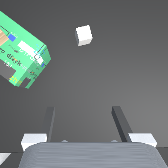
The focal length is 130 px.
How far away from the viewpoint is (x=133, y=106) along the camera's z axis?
29.1 centimetres

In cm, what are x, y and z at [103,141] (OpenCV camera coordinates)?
(3.8, 11.8, 27.5)

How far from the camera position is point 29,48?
0.193m

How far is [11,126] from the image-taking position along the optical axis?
25.0cm

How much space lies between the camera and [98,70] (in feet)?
0.941

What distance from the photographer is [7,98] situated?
0.253 metres

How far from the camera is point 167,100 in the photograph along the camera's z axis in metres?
0.303

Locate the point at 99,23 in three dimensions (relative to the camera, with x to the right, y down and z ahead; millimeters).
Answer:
(31, -128, 296)

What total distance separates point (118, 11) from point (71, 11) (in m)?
0.102

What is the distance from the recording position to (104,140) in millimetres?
275

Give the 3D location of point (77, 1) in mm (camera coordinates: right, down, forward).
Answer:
(-15, -177, 294)

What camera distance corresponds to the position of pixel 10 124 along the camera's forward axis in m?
0.250

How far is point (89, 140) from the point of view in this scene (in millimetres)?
271
